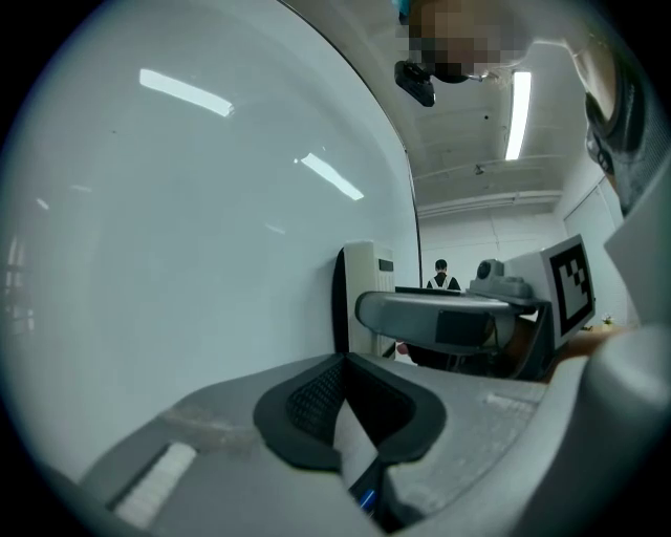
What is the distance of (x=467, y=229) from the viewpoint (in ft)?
8.09

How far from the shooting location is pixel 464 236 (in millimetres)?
2488

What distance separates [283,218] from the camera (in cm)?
12.0

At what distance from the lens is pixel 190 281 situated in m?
0.07
